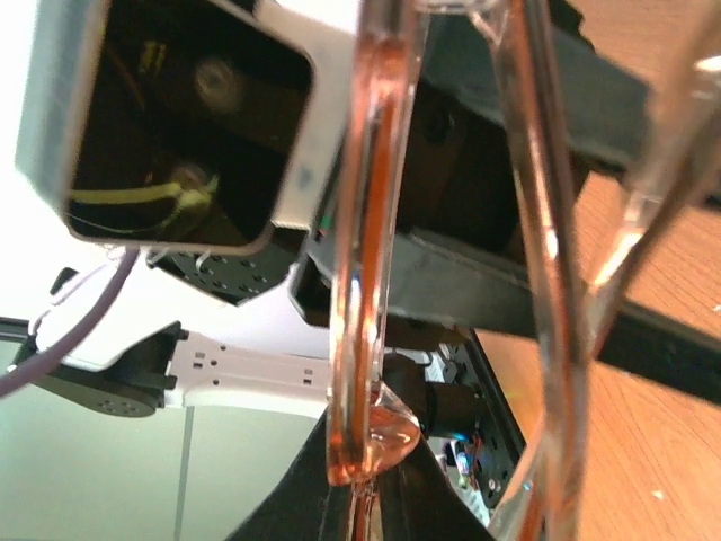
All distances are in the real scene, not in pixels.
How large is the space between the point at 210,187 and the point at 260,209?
10 millimetres

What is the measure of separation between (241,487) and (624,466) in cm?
120.9

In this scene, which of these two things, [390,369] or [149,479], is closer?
[390,369]

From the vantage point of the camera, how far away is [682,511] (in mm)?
270

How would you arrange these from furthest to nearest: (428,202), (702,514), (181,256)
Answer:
(702,514)
(181,256)
(428,202)

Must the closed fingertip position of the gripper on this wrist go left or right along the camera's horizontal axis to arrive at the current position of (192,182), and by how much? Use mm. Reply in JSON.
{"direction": "left", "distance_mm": 32}

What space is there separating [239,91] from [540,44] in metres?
0.050

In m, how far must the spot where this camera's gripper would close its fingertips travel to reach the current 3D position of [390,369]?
0.384

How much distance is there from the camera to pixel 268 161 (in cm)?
8.5

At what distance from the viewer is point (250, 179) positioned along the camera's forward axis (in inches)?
3.31

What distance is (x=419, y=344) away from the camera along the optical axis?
140 mm

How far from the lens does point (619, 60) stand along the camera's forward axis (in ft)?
1.287

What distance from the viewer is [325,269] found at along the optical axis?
10.7cm

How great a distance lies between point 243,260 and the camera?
0.212 metres

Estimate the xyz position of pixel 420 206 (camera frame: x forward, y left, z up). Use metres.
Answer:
(0.095, -0.013, 0.013)

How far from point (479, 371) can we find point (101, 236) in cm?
50.7

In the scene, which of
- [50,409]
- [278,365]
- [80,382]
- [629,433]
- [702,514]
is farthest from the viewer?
[50,409]

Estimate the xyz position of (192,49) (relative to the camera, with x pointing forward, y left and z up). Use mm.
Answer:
(71, 27, 36)

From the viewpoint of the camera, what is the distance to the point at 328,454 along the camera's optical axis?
6.8cm

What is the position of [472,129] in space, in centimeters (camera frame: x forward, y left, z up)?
(9.2, -2.3, 2.9)

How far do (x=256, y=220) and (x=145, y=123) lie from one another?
0.026 meters

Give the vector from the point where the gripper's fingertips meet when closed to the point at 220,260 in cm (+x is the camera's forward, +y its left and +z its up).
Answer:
(11.7, 6.9, 3.6)

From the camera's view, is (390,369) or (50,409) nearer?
(390,369)

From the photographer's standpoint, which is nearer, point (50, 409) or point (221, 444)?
point (50, 409)

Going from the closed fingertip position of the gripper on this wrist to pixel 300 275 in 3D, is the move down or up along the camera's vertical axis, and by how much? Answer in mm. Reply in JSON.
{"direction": "up", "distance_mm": 31}

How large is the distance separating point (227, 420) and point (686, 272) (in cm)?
109.9

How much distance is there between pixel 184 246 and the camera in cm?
8.1
